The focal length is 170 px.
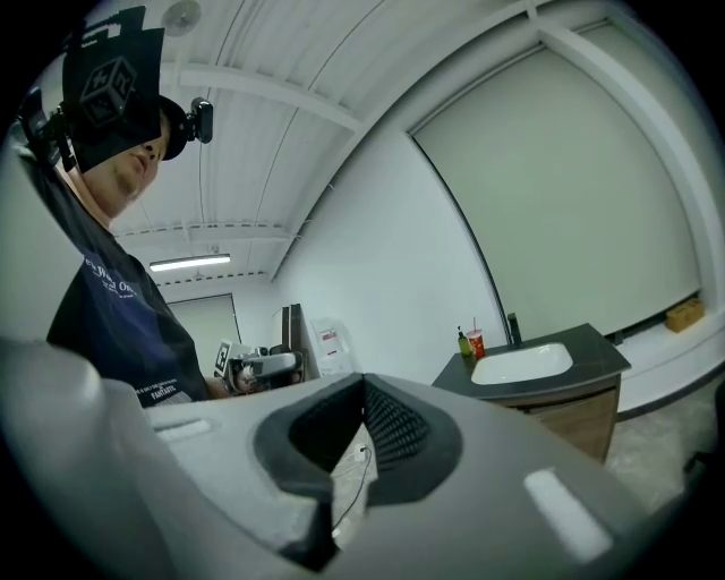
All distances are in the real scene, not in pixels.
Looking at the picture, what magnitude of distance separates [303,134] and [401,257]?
4.521 feet

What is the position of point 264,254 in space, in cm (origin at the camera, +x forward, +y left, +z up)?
(286.7, 180.8, 61.7)

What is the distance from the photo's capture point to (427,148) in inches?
42.24

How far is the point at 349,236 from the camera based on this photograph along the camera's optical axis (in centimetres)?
161.3

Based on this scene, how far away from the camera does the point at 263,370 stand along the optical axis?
217 millimetres

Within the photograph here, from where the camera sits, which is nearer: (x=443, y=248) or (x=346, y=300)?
(x=443, y=248)

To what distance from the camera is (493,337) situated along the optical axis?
81.7cm

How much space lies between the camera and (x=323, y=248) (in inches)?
77.48

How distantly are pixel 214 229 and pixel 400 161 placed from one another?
2.26 meters

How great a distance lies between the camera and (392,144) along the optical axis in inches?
43.90

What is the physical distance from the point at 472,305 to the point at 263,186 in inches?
85.79

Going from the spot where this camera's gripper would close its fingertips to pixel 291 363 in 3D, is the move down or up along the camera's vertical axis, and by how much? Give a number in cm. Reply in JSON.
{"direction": "down", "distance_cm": 5.4}

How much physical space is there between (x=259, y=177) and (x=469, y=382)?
226.7cm

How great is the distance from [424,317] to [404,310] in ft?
0.54

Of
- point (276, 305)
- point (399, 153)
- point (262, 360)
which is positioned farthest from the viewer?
point (276, 305)

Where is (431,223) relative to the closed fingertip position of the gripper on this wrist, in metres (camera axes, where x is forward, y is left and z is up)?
(0.924, -0.462, 0.473)

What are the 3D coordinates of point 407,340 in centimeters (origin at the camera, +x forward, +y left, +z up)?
(127.7, -35.8, -41.8)

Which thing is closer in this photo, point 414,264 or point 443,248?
point 443,248

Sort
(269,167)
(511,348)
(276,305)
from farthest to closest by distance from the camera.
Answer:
(276,305), (269,167), (511,348)

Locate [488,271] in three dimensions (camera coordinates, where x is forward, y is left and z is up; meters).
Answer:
(0.943, -0.821, 0.105)

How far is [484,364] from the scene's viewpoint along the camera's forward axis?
0.68 metres

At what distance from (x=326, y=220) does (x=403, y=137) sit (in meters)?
1.17

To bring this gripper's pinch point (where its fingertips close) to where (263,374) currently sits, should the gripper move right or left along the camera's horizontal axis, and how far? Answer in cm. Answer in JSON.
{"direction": "left", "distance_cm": 13.9}

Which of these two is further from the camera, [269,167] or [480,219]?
[269,167]

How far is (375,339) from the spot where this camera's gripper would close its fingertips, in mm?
1492

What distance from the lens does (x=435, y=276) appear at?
1.06 m

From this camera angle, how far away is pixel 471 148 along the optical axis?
33.02 inches
